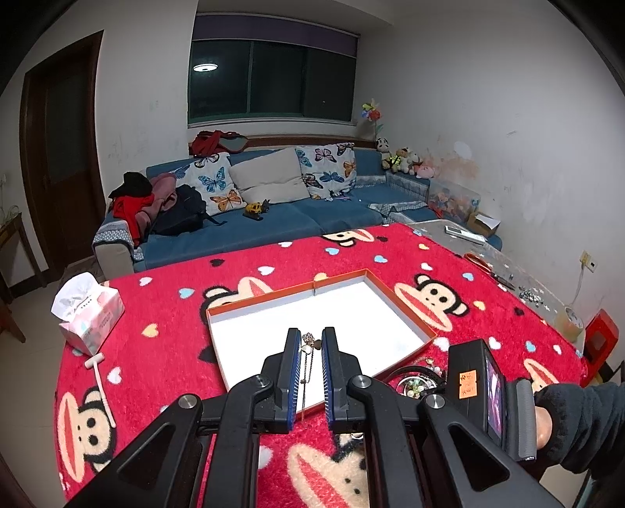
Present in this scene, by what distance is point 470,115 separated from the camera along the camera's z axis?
1493 millimetres

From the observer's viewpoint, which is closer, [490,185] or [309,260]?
[309,260]

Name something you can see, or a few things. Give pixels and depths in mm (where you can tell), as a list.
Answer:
- tissue box (91, 312)
- small white hammer (95, 361)
- gold necklace (308, 345)
- orange tray (340, 279): 439 mm

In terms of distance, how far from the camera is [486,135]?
1.44 metres

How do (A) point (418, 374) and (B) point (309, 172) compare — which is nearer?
(A) point (418, 374)

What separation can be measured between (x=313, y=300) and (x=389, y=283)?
0.554 feet

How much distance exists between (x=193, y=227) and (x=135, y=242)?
37.5 cm

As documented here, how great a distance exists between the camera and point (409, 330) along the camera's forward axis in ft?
1.23

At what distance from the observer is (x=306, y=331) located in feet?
1.17

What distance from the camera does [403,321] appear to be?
0.39m

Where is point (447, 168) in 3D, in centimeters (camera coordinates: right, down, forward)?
(129.2, -99.7, 190.4)

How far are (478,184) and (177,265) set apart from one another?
2.28m

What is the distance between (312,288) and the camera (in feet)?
1.36

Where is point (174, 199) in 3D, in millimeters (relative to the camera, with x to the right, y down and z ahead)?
(-884, -464, 1300)

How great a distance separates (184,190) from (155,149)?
0.60m

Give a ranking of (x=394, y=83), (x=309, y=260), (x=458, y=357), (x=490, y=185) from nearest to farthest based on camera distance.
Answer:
(x=458, y=357) < (x=309, y=260) < (x=490, y=185) < (x=394, y=83)

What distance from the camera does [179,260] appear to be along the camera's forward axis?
108.0 cm

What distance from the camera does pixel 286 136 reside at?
2.14m
